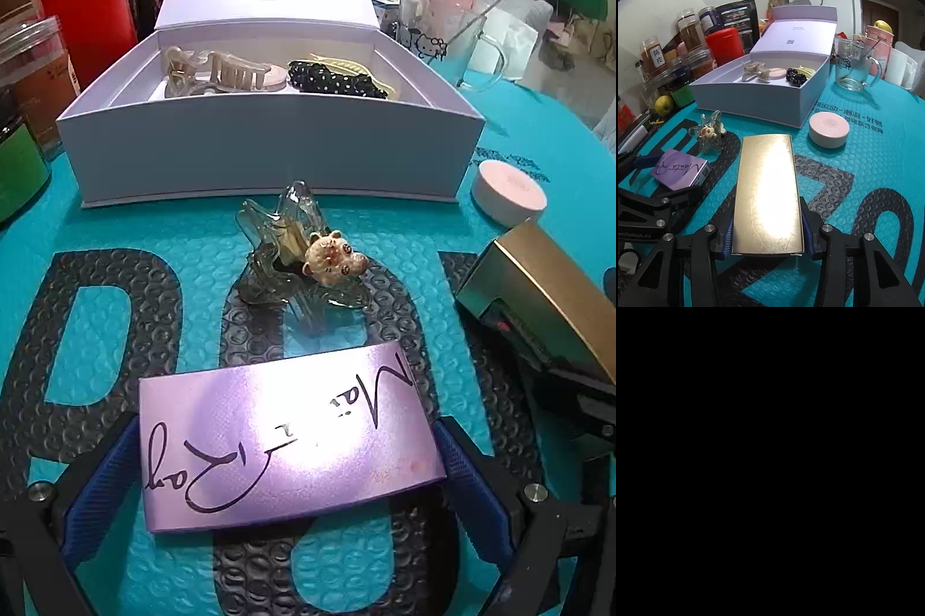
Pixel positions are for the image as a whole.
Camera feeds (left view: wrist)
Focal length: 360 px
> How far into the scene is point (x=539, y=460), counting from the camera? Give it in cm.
About 11.4 centimeters from the camera.
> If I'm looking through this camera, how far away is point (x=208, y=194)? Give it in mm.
179 millimeters.
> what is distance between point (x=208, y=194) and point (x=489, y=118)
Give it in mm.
Around 302 millimeters, point to point.
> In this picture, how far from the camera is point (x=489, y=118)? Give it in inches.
Depth: 11.8 inches.
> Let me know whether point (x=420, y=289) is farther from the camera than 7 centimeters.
Yep.
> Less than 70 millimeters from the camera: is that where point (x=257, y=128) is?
Nope.
